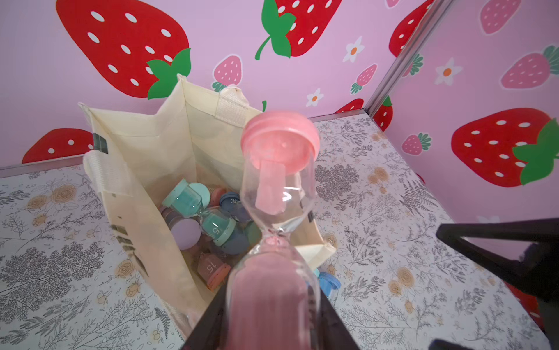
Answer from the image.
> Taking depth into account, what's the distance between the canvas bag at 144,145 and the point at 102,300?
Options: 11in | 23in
11in
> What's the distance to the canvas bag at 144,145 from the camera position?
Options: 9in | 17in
9in
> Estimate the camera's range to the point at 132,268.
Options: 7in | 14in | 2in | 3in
14in
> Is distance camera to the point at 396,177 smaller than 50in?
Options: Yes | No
Yes
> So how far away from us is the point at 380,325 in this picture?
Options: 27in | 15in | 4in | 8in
15in
